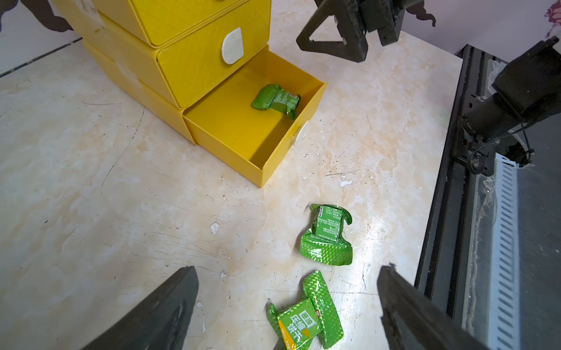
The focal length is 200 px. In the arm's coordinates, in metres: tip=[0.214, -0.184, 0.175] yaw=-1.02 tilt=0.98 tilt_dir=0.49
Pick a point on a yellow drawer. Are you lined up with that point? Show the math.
Yellow drawer: at (246, 135)
Going straight down, the gripper lands at: (270, 282)
Offset right in the picture: about -0.046 m
Offset up in the picture: about 0.203 m
Picture right, in the arm's axes = (cos(yaw), sin(yaw)) = (cos(-1.02), sin(-1.02)) = (0.523, -0.852)
Picture up, in the arm's axes = (-sin(yaw), cos(yaw)) = (0.852, 0.523)
Move = offset right * picture right + offset up * picture up = -0.046 * (0.523, -0.852) + 0.203 * (0.852, 0.523) = (0.149, 0.145) m
Target = tip + move = (0.214, -0.184) + (0.149, 0.145) = (0.363, -0.039) m
Length of the move = sqrt(0.149^2 + 0.145^2) = 0.208 m
Lined up (within 0.02 m)? 0.208 >= 0.02, so no
